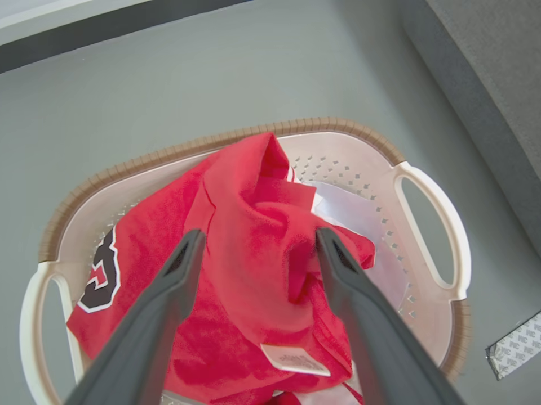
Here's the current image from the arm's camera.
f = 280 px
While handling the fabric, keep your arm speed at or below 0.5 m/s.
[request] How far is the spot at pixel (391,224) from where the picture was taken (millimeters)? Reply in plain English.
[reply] Relative to the camera, the spot at pixel (391,224) sits at a depth of 264 millimeters.
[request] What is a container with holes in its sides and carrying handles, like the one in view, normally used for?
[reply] It is normally used for holding and carrying laundry.
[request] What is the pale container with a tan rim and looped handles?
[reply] A laundry basket
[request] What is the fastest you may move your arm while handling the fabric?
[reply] 0.5 m/s
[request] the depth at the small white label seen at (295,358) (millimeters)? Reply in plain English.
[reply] From where the picture was taken, the small white label seen at (295,358) is about 143 millimeters away.
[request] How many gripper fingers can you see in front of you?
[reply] Two
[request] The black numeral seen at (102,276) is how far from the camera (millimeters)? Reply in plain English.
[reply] The picture puts the black numeral seen at (102,276) at a depth of 206 millimeters.
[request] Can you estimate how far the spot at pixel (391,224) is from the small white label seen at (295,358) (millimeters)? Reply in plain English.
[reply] The distance from the small white label seen at (295,358) to the spot at pixel (391,224) is 169 millimeters.
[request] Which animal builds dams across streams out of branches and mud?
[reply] Beavers build dams across streams out of branches and mud.
